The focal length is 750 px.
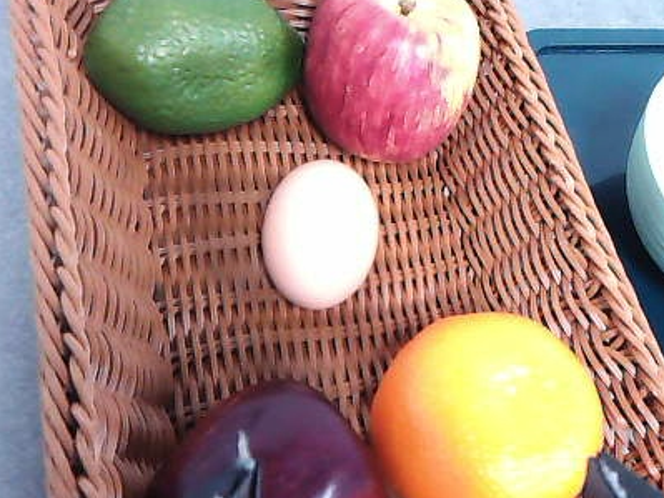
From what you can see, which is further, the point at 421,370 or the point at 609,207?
the point at 609,207

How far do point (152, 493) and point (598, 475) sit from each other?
0.147 metres

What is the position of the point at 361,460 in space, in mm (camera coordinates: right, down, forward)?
(9, 62, 219)

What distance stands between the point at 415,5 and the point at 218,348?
0.153m

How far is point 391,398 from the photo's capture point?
0.242 metres

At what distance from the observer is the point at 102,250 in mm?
260

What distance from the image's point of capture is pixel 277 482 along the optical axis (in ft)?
0.680

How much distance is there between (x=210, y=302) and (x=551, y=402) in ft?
0.447

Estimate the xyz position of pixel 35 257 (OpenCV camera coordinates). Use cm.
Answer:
(-8.7, 0.3, 23.9)

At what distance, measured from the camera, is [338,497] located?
0.692ft

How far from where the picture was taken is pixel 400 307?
0.310m

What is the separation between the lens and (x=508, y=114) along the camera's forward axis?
1.049 feet

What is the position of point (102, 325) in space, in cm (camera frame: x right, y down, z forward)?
(-6.9, 2.3, 23.9)

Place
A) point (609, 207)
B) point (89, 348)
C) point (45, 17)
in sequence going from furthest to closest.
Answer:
point (609, 207), point (45, 17), point (89, 348)

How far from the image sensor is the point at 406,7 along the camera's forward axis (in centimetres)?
30.3

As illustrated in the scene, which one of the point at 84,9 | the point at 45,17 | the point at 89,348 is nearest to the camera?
the point at 89,348

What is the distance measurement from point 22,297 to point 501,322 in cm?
17.8

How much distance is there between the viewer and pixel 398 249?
1.068ft

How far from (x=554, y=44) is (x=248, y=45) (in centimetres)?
19.3

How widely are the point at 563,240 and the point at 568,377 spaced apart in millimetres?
69

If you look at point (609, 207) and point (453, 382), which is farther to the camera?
point (609, 207)

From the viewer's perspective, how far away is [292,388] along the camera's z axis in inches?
9.03

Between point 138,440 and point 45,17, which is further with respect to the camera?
point 45,17
